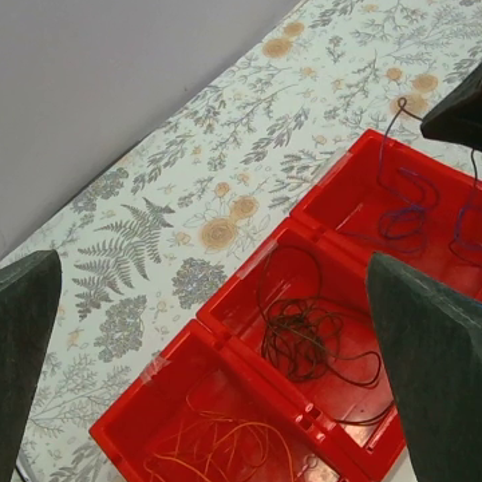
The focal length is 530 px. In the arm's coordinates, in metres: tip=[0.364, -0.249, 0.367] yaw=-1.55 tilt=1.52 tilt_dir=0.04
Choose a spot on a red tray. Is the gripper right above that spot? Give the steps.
Red tray: pixel (343, 209)
Spot straight below the gripper: (314, 470)
Gap right in the picture ≈ 0.051 m
Gap up in the picture ≈ 0.230 m
Picture right, in the arm's axes = (cos(yaw), sin(yaw)) = (cos(-1.55), sin(-1.55)) = (0.021, -1.000)
Picture up, in the arm's axes = (-sin(yaw), cos(yaw)) = (1.000, 0.021)
Move = gap right · picture right + gap up · picture up = 0.051 · (0.021, -1.000) + 0.230 · (1.000, 0.021) = (0.231, -0.046) m
New position = tip + move = (0.364, -0.249) + (0.231, -0.046) = (0.595, -0.295) m
Distance to move = √(0.231² + (-0.046)²) = 0.236 m
Lined up (within 0.02 m)? 0.236 ≥ 0.02, so no
